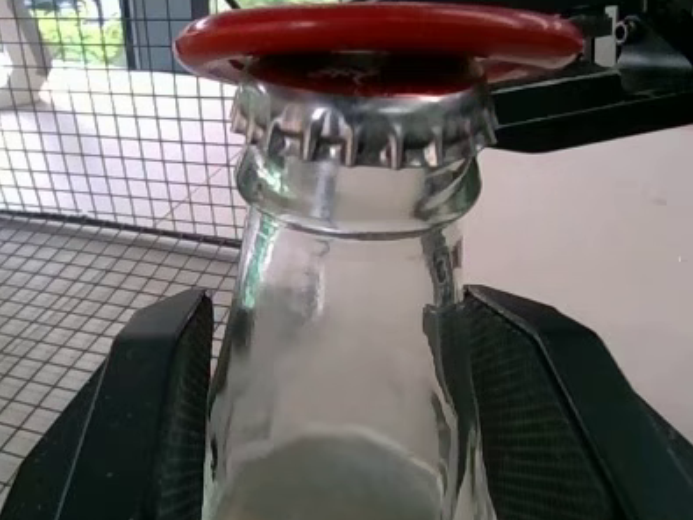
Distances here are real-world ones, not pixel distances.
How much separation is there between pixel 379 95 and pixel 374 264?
0.021 m

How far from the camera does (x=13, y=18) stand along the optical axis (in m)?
0.533

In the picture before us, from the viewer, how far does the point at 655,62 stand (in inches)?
5.00

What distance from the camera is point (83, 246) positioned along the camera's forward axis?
14.59 inches

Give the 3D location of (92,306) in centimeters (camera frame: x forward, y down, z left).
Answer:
(32.3, 2.2, 12.1)

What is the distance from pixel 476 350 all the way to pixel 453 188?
2.8cm

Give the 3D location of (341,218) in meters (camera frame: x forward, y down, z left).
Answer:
(0.083, -0.005, 0.001)

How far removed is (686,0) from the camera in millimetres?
120

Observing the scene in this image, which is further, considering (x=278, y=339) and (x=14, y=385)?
(x=14, y=385)

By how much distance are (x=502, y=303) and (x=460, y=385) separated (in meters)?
0.015

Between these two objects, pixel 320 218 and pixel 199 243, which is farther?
pixel 199 243

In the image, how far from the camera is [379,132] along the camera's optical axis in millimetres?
76

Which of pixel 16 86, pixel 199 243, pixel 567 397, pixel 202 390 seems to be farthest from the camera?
pixel 16 86

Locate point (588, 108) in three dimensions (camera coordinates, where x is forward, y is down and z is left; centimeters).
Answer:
(12.8, -2.7, -4.3)

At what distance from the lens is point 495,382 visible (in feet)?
0.308

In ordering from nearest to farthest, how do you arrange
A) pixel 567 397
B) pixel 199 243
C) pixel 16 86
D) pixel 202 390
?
pixel 567 397 < pixel 202 390 < pixel 199 243 < pixel 16 86

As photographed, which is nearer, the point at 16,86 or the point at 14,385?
the point at 14,385

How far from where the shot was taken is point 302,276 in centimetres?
8.7

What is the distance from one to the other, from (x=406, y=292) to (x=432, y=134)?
0.066 feet

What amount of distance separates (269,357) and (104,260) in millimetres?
293

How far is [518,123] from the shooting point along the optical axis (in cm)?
12.2

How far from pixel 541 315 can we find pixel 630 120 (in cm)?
6.2

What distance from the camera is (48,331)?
1.002ft
